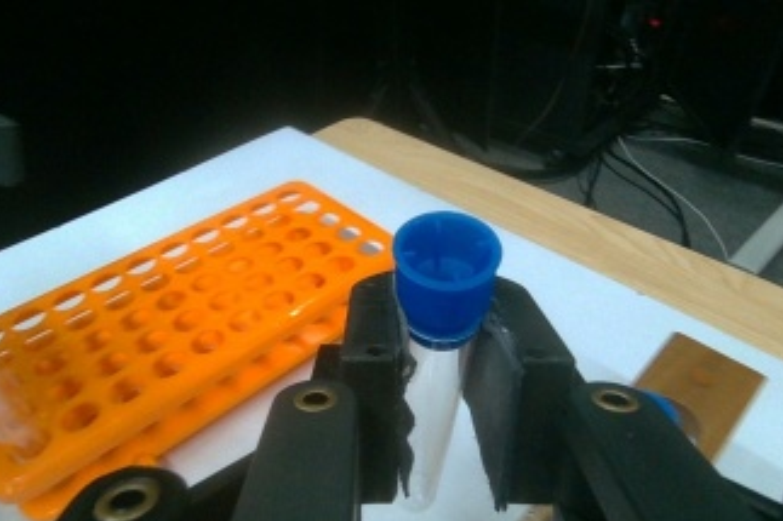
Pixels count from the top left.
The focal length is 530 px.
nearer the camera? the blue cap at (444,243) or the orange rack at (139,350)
The blue cap, it seems.

